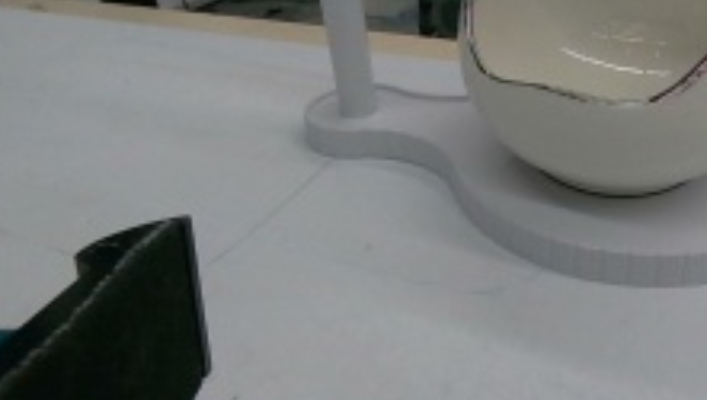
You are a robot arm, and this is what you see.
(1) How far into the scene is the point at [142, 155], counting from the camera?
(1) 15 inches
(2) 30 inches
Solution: 1
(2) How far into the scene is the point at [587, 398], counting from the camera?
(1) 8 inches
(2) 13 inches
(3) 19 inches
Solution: 1
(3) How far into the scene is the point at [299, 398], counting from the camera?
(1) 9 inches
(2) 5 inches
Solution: 1
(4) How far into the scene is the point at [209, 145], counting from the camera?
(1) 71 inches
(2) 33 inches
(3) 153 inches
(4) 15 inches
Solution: 4
